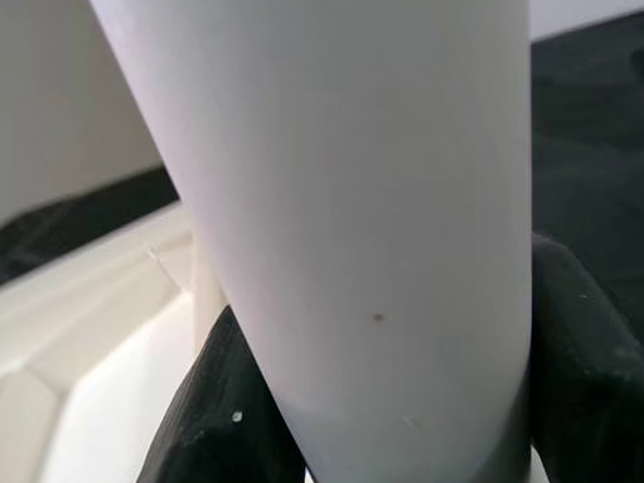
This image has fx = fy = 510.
distance from camera to point (483, 482)? Answer in a sentence. Point (483, 482) is at a depth of 66 mm.
depth of point (567, 331)
Answer in a sentence. From where the picture was taken, point (567, 331) is about 59 mm away.
Depth check: is point (63, 442) in front of point (456, 274) from the camera's point of view? True or false? False.
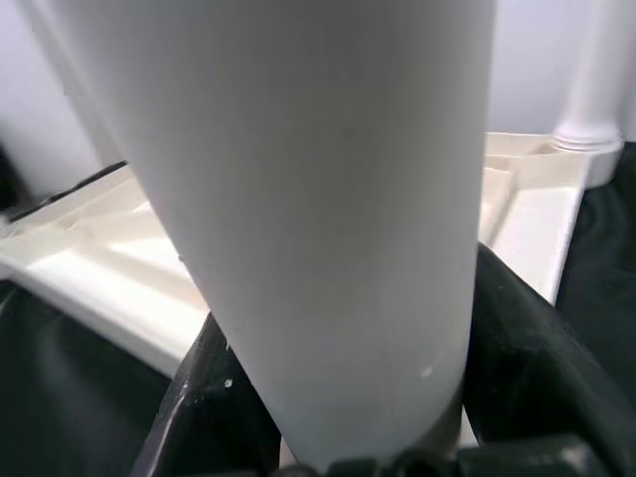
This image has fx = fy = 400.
distance from camera to point (34, 139)? Answer in a sentence. Point (34, 139) is at a depth of 796 mm.
depth of point (18, 173)
Answer in a sentence. From where the picture was taken, point (18, 173) is about 753 mm away.
Depth check: is point (53, 134) in front of point (277, 344) from the camera's point of view? True or false? False.
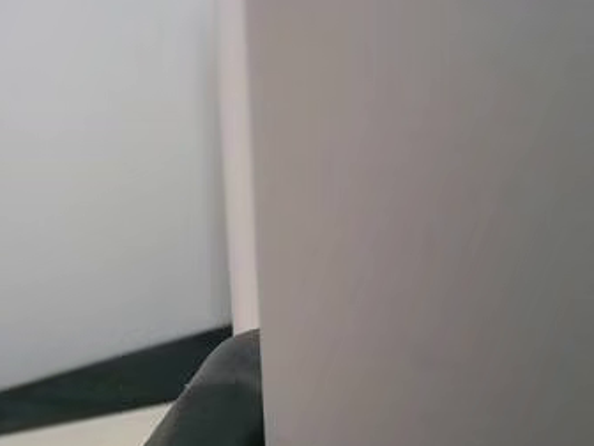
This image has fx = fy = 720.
distance from camera to point (243, 430)? Answer in a sentence. Point (243, 430) is at a depth of 63 mm.
depth of point (437, 46)
Answer in a sentence. From where the picture was taken, point (437, 46) is about 50 mm away.
Depth check: is point (494, 209) in front of point (99, 369) from the camera's point of view? True or false? True.
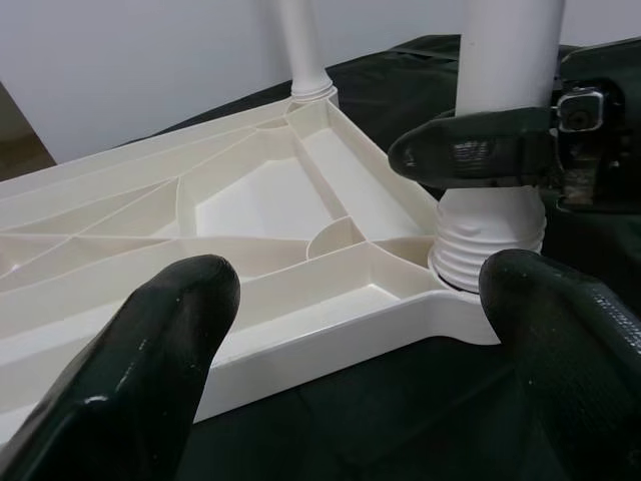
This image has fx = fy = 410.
distance from camera to point (184, 361)? Answer in a sentence. Point (184, 361) is at a depth of 71 mm.
depth of point (501, 89)
Answer in a sentence. From where the picture was taken, point (501, 89) is about 149 mm away.
Depth check: is point (2, 313) in front of point (452, 209) from the camera's point of view? True or false? False.
